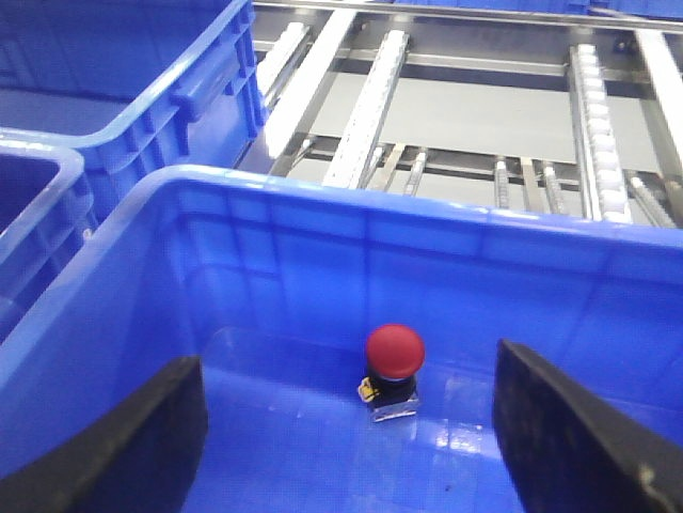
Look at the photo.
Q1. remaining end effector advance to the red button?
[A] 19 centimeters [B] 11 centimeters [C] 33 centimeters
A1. [A] 19 centimeters

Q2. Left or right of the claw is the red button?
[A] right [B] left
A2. [A] right

